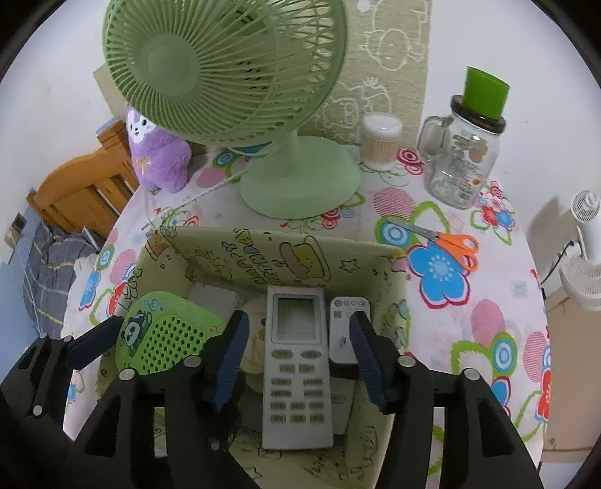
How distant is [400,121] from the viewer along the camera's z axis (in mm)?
259

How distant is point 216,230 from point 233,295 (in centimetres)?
6.4

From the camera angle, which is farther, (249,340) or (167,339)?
(249,340)

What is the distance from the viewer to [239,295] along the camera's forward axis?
0.204 m

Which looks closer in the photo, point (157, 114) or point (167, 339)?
point (167, 339)

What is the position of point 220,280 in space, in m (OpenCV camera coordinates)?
(-0.076, 0.022, 0.213)

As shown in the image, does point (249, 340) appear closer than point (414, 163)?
Yes

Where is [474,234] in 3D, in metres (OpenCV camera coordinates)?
(0.229, -0.030, 0.238)

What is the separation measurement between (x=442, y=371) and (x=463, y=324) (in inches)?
2.16

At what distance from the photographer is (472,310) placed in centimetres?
19.2

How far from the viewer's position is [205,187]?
345 millimetres

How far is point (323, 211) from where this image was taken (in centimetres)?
28.0

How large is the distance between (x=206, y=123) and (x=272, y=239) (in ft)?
0.349

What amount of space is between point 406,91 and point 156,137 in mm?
394

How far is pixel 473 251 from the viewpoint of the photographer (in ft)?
0.743

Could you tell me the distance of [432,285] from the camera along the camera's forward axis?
0.215 m

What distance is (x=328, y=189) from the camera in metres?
0.285
